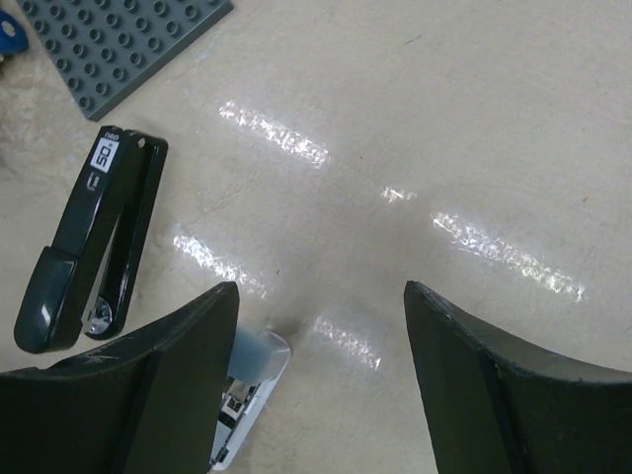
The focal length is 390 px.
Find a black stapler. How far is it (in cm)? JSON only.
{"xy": [80, 286], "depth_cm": 23.4}
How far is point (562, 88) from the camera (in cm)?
21.4
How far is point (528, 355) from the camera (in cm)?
7.6
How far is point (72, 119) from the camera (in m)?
0.279
